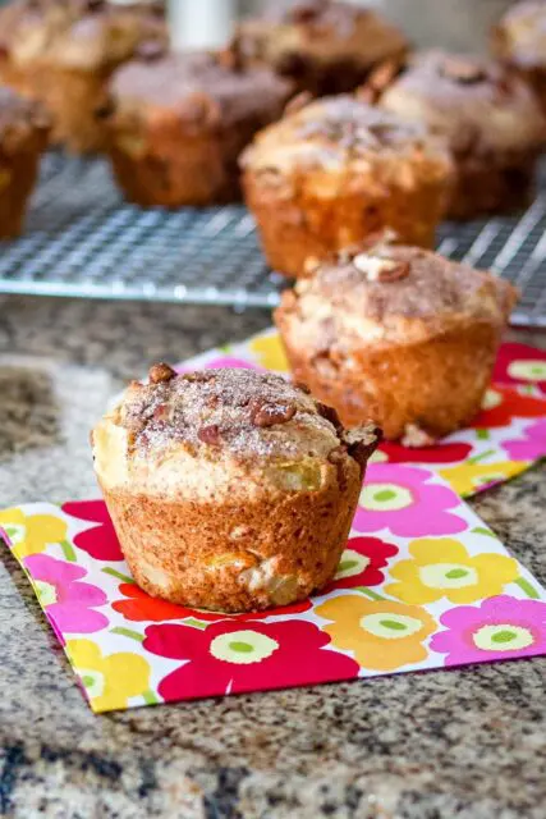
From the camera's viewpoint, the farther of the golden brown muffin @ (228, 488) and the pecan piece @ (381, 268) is the pecan piece.
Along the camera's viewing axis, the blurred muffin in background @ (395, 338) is sixty-two centimetres out.
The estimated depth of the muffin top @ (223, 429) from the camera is fifty-one centimetres.
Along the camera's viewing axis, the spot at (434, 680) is forty-nine centimetres out.
